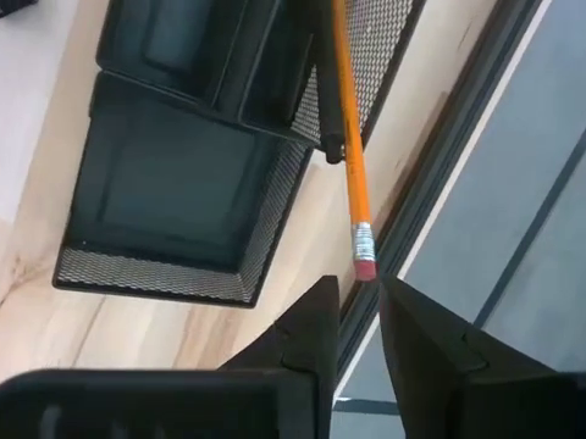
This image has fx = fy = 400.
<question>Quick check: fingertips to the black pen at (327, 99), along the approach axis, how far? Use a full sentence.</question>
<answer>The approach-axis offset between the TCP and the black pen at (327, 99) is 69 millimetres.</answer>
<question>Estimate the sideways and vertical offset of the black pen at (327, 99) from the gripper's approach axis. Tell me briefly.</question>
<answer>Shift 8 millimetres to the left and 45 millimetres up.</answer>
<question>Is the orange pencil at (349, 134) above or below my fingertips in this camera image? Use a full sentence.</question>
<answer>In the camera image, the orange pencil at (349, 134) is above the fingertips.</answer>
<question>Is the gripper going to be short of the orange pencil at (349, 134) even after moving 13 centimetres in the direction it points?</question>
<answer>no</answer>
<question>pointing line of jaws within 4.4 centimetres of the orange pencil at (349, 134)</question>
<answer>yes</answer>
